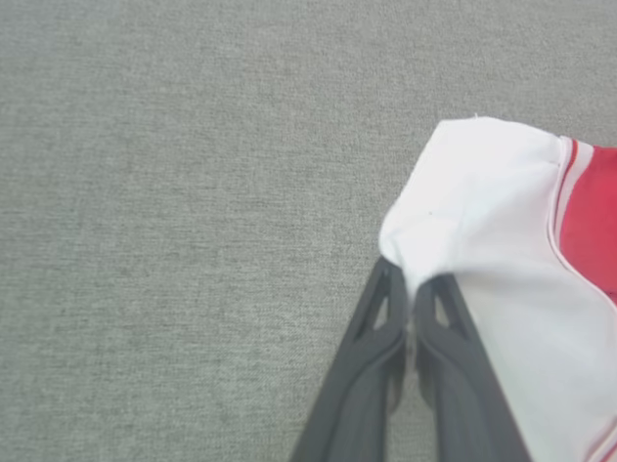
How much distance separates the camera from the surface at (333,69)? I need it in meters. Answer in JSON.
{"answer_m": 0.27}
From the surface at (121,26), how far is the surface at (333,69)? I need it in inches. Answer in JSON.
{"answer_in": 5}
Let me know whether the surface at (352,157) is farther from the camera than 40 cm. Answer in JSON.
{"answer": false}
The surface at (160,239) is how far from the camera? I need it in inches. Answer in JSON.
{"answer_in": 9}
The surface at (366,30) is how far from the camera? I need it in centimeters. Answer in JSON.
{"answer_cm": 30}
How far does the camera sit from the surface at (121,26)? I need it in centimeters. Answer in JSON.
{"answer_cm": 29}
